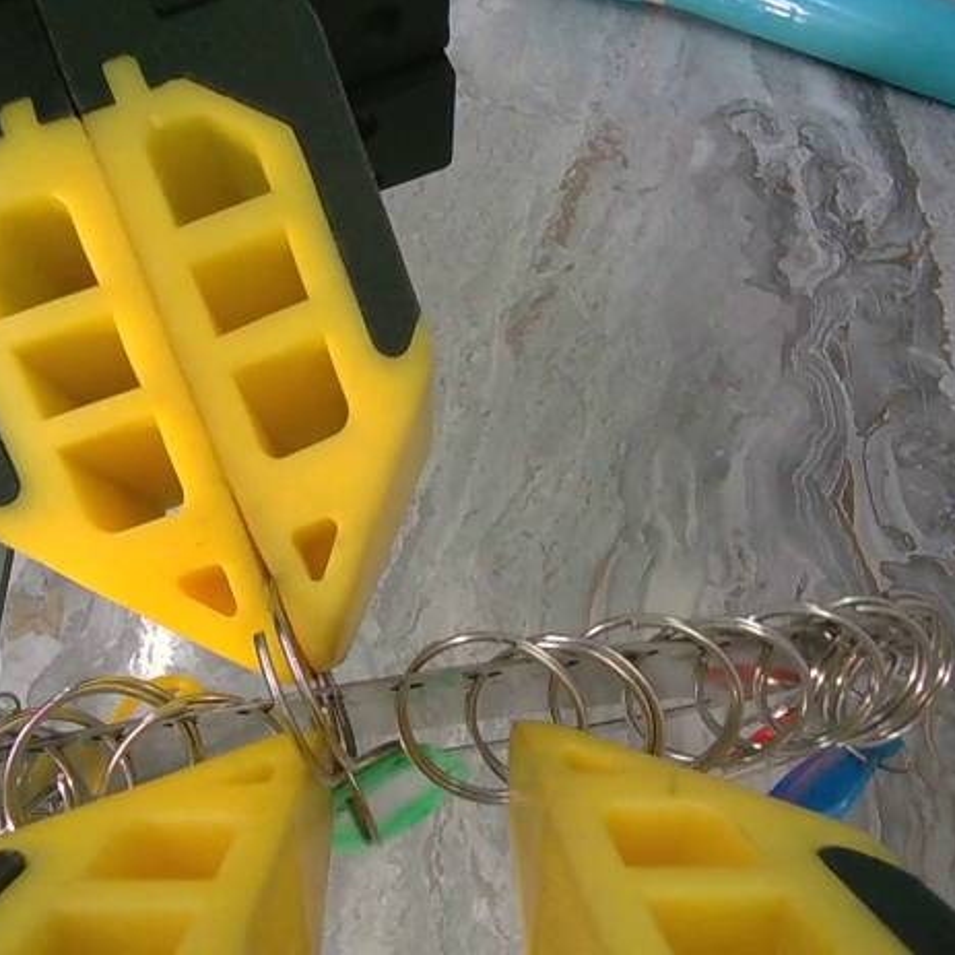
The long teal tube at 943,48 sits 35.1 centimetres from the gripper's fingertips.
